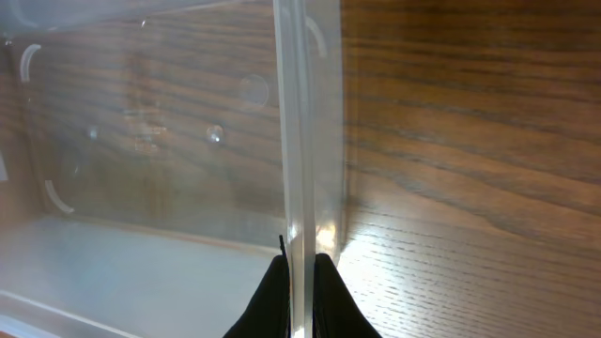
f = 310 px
<question>Could you estimate how far the surface at <426, 243> is from the camera? Answer in a sentence.</question>
<answer>It's roughly 172 mm from the lens.</answer>
<question>Find the depth of the surface at <174, 53>. Tell me briefly.</question>
<answer>About 202 mm.</answer>
<question>From the viewpoint of this shot, is the surface at <236, 140> under 92 mm away? Reply YES or NO.</question>
<answer>NO</answer>
<question>Distance of the surface at <245, 163> from camera < 490 mm? Reply YES or NO.</question>
<answer>YES</answer>
